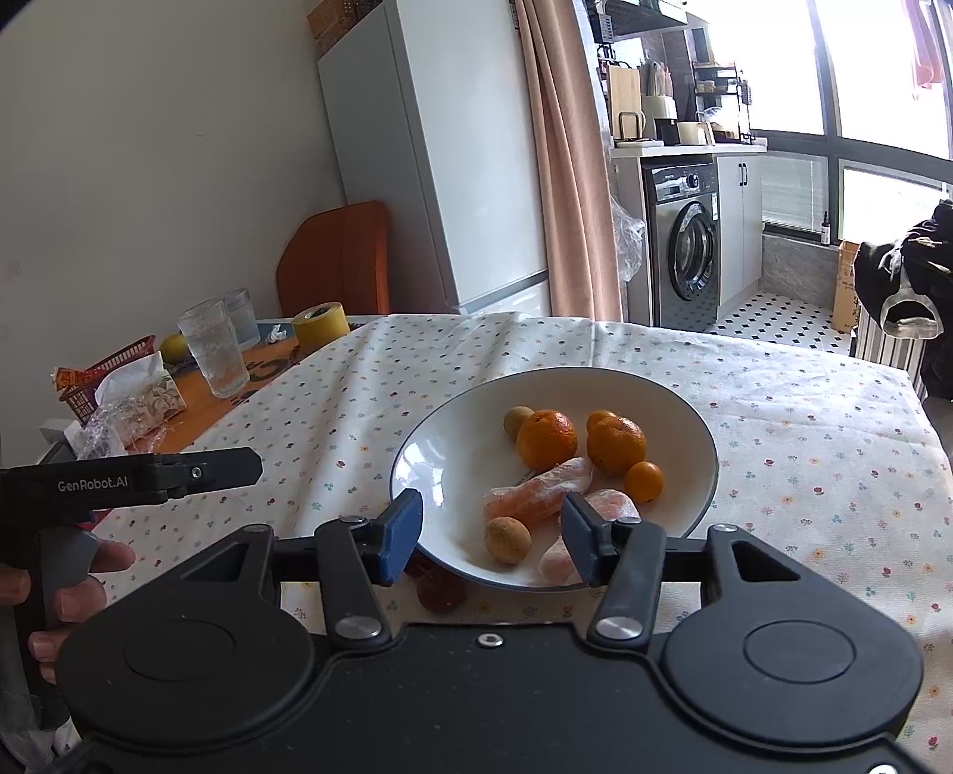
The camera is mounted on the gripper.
A list sorted from nearest to farthest from the camera puts the yellow tape roll before the round brown fruit at (507, 541). Is that order wrong or correct? wrong
If the camera image were flipped horizontally, on which side of the yellow tape roll would the round brown fruit at (507, 541) appear, right or left? left
With only the camera's flash as light, would the yellow tape roll receive more flash light than the round brown fruit at (507, 541)? no
If I put my fingers on the right side of the round brown fruit at (507, 541), from the camera's view, are they between the round brown fruit at (507, 541) and the yellow tape roll? no
